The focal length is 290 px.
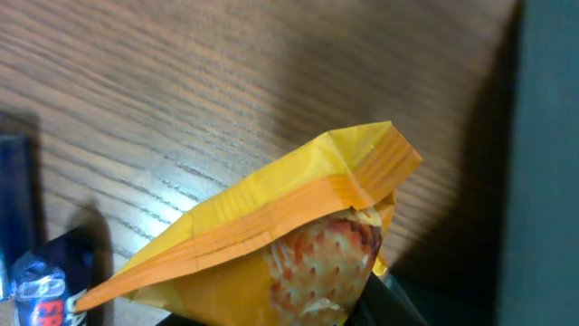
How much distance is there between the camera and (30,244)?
5.73 inches

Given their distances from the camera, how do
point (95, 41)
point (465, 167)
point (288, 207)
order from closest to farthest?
1. point (288, 207)
2. point (95, 41)
3. point (465, 167)

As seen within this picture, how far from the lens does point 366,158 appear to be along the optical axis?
6.9cm

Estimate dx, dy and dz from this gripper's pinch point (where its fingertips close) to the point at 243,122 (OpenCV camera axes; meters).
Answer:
(-0.023, -0.054, 0.054)

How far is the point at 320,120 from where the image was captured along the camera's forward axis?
0.152 meters

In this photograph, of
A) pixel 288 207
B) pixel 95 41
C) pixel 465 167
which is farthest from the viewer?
pixel 465 167

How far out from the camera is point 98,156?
0.148 metres

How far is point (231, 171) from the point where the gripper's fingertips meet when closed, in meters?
0.072

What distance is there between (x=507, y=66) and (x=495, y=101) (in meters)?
0.019

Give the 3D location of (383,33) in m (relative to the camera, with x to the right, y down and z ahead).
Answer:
(0.045, -0.065, 0.145)

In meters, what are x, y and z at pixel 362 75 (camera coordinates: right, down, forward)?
(0.036, -0.045, 0.149)

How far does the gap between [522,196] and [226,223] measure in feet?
0.366

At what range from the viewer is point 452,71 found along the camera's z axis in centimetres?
15.1

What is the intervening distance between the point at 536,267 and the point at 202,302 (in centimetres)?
11.4

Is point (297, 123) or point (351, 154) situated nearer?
point (351, 154)

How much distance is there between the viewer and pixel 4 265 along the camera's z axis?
0.133 metres

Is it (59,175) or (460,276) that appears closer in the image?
(59,175)

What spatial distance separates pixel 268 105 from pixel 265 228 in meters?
0.098

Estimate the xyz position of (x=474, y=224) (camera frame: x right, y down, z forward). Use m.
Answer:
(0.105, 0.035, 0.168)

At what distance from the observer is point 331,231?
0.204 ft

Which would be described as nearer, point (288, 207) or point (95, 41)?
point (288, 207)

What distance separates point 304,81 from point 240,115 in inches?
1.43

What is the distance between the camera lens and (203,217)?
67 mm

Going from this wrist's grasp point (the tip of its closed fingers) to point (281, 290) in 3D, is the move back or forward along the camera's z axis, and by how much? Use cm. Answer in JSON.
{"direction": "back", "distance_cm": 3.4}

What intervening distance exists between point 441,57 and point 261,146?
10.3cm

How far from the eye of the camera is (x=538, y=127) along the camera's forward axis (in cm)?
12.1

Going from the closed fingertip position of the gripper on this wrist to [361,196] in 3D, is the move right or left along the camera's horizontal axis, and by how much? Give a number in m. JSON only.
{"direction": "right", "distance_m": 0.016}
